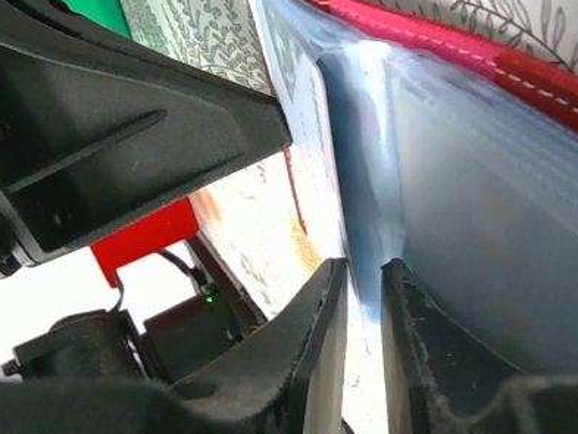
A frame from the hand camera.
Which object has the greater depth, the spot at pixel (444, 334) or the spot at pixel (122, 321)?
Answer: The spot at pixel (122, 321), it's more distant.
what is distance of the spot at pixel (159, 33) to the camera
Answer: It's roughly 331 millimeters from the lens.
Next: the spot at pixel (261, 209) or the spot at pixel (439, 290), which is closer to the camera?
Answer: The closer one is the spot at pixel (439, 290).
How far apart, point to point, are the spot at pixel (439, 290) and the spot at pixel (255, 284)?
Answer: The distance is about 270 millimeters.
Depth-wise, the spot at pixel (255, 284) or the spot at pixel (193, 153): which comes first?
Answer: The spot at pixel (193, 153) is in front.
